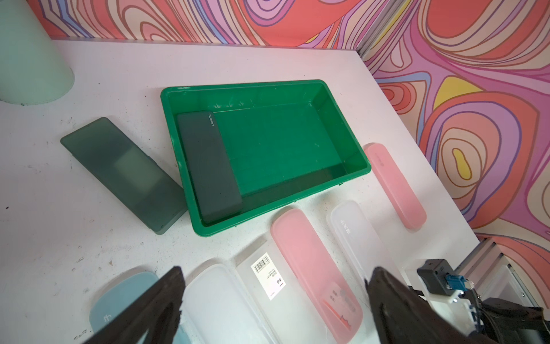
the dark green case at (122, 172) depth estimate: 29.2 cm.
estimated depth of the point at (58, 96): 32.3 cm.
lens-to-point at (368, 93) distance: 64.7 cm.
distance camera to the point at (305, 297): 30.8 cm.
